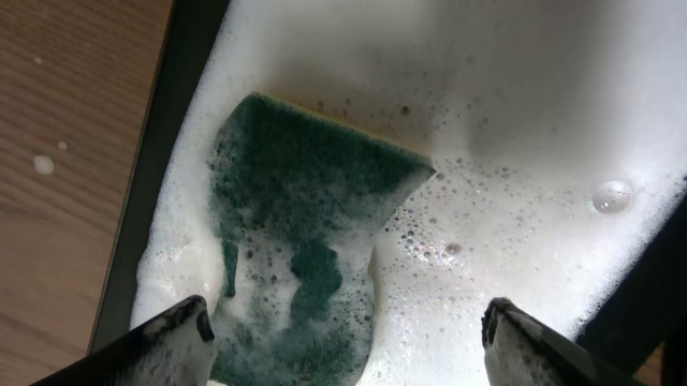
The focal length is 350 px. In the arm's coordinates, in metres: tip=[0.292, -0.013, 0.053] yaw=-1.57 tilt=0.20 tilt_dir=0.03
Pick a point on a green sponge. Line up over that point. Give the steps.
Green sponge: at (301, 257)
Going straight down, the gripper lands at: (344, 263)
Error right in the picture ~ -0.015 m
Error up in the picture ~ 0.003 m
Picture right, in the arm's axes = (cos(yaw), sin(yaw)) = (cos(-1.57), sin(-1.57)) = (0.001, -1.000)
Picture up, in the arm's axes = (-sin(yaw), cos(yaw)) = (1.000, 0.001)
Move = error right * picture right + error up * picture up = -0.015 * (0.001, -1.000) + 0.003 * (1.000, 0.001) = (0.003, 0.015) m
Goal = tip + move = (0.292, -0.013) + (0.003, 0.015) = (0.295, 0.002) m
Distance to move = sqrt(0.003**2 + 0.015**2) = 0.015 m
Already lined up (within 0.02 m)? 0.015 < 0.02, so yes
